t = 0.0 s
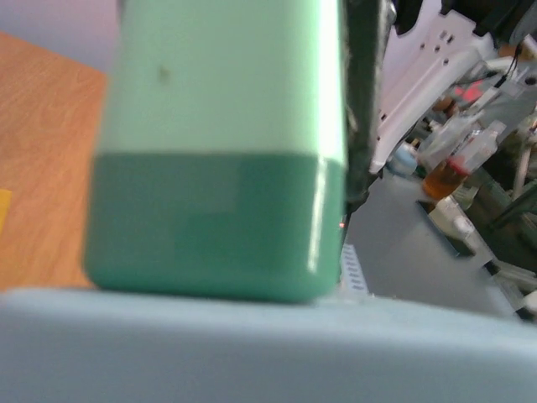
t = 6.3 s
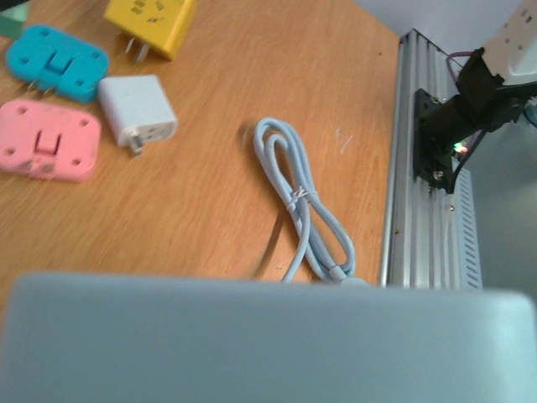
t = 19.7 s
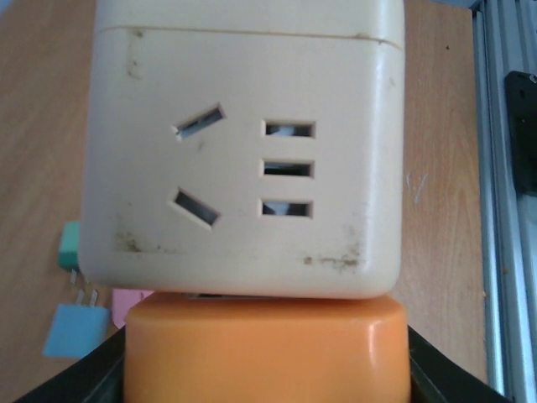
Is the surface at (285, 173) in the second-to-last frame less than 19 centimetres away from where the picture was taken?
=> No.
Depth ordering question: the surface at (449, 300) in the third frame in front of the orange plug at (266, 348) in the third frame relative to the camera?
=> No.
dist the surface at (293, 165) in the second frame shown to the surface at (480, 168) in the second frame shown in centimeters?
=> About 39.8 centimetres.
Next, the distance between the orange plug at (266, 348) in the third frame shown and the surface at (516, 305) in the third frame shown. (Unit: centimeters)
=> About 38.8 centimetres.
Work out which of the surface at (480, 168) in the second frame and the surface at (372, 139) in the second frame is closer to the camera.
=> The surface at (372, 139) in the second frame.
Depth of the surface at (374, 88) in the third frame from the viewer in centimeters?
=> About 5.3 centimetres.
